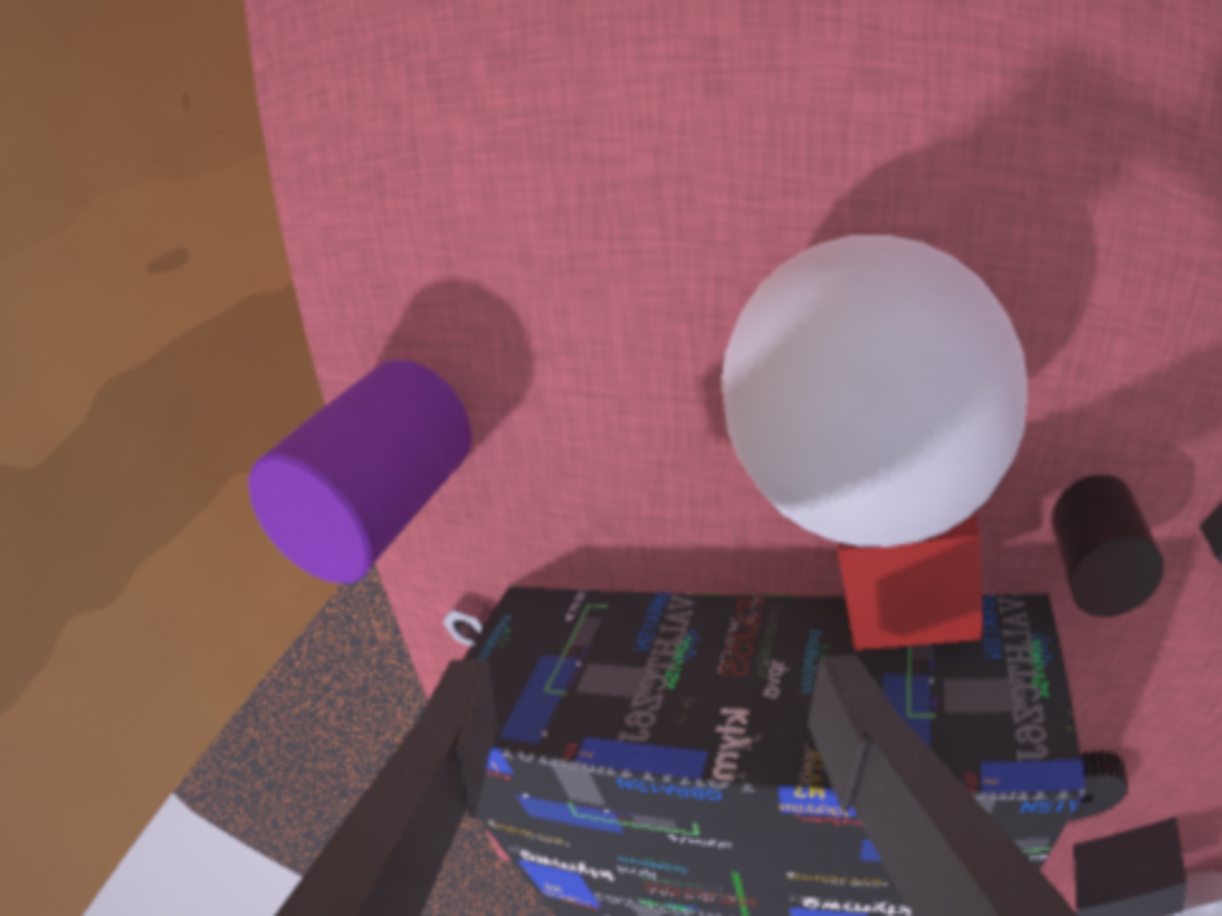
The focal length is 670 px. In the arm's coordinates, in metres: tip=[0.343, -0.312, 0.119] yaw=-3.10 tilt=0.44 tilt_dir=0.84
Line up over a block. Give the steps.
Block: at (914, 588)
Spot straight below the gripper: (716, 519)
Offset right in the picture ≈ 0.058 m
Offset up in the picture ≈ 0.019 m (measured in the arm's xy plane; from this camera angle, the point appears below the landing spot)
Picture right, in the arm's axes = (cos(yaw), sin(yaw)) = (cos(-3.10), sin(-3.10)) = (-0.999, -0.042)
Picture up, in the arm's axes = (-sin(yaw), cos(yaw)) = (0.042, -0.999)
Move = offset right × picture right + offset up × picture up = 0.058 × (-0.999, -0.042) + 0.019 × (0.042, -0.999) = (-0.057, -0.021) m
Goal = tip + move = (0.343, -0.312) + (-0.057, -0.021) = (0.286, -0.333) m
Length of the move = √((-0.057)² + (-0.021)²) = 0.061 m
Lined up before the move (within 0.02 m)? 0.061 ≥ 0.02, so no
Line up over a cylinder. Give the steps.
Cylinder: at (360, 469)
Spot straight below the gripper: (716, 519)
Offset right in the picture ≈ -0.091 m
Offset up in the picture ≈ 0.034 m
Picture right, in the arm's axes = (cos(yaw), sin(yaw)) = (cos(-3.10), sin(-3.10)) = (-0.999, -0.042)
Picture up, in the arm's axes = (-sin(yaw), cos(yaw)) = (0.042, -0.999)
Move = offset right × picture right + offset up × picture up = -0.091 × (-0.999, -0.042) + 0.034 × (0.042, -0.999) = (0.092, -0.030) m
Goal = tip + move = (0.343, -0.312) + (0.092, -0.030) = (0.435, -0.342) m
Length of the move = √(0.092² + (-0.030)²) = 0.097 m
Lined up before the move (within 0.02 m)? 0.097 ≥ 0.02, so no
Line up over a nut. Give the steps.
Nut: at (471, 613)
Spot straight below the gripper: (716, 519)
Offset right in the picture ≈ -0.093 m
Offset up in the picture ≈ -0.066 m
Picture right, in the arm's axes = (cos(yaw), sin(yaw)) = (cos(-3.10), sin(-3.10)) = (-0.999, -0.042)
Picture up, in the arm's axes = (-sin(yaw), cos(yaw)) = (0.042, -0.999)
Move = offset right × picture right + offset up × picture up = -0.093 × (-0.999, -0.042) + (-0.066) × (0.042, -0.999) = (0.090, 0.070) m
Goal = tip + move = (0.343, -0.312) + (0.090, 0.070) = (0.433, -0.242) m
Length of the move = √(0.090² + 0.070²) = 0.114 m
Lined up before the move (within 0.02 m)? 0.114 ≥ 0.02, so no
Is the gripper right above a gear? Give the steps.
Gear: at (1101, 783)
Spot straight below the gripper: (716, 519)
Offset right in the picture ≈ 0.182 m
Offset up in the picture ≈ -0.088 m
Picture right, in the arm's axes = (cos(yaw), sin(yaw)) = (cos(-3.10), sin(-3.10)) = (-0.999, -0.042)
Picture up, in the arm's axes = (-sin(yaw), cos(yaw)) = (0.042, -0.999)
Move = offset right × picture right + offset up × picture up = 0.182 × (-0.999, -0.042) + (-0.088) × (0.042, -0.999) = (-0.186, 0.080) m
Goal = tip + move = (0.343, -0.312) + (-0.186, 0.080) = (0.157, -0.232) m
Length of the move = √((-0.186)² + 0.080²) = 0.202 m
Lined up (within 0.02 m)? 0.202 ≥ 0.02, so no
